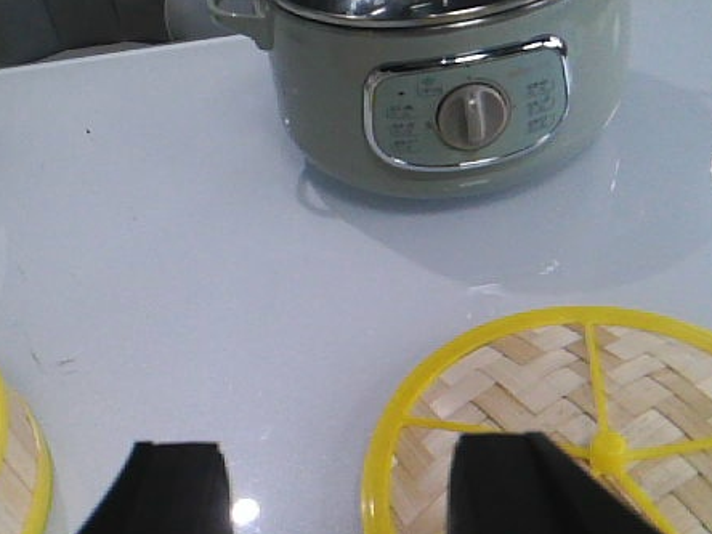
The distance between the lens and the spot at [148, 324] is 50.1 centimetres.
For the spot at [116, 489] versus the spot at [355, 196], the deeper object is the spot at [355, 196].
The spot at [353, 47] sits 45.8 centimetres from the camera.
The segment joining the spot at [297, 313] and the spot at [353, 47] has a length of 16.3 centimetres.
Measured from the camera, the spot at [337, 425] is 42.8 centimetres away.
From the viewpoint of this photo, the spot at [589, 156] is 56.6 centimetres away.
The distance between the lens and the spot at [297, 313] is 49.2 centimetres.
